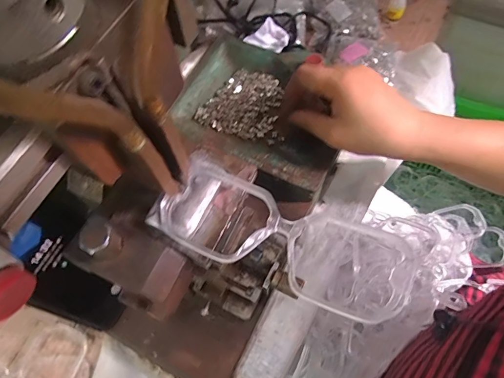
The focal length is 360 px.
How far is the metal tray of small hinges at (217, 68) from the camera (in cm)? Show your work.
Opposite edges: (184, 85), (337, 154)
Physical size ≈ 20.7 cm
Size in pixels = √((337 - 184)² + (154 - 85)²) = 168 px
Depth = focal length · physical size / size in pixels = 360 · 20.7 / 168 = 44.4 cm
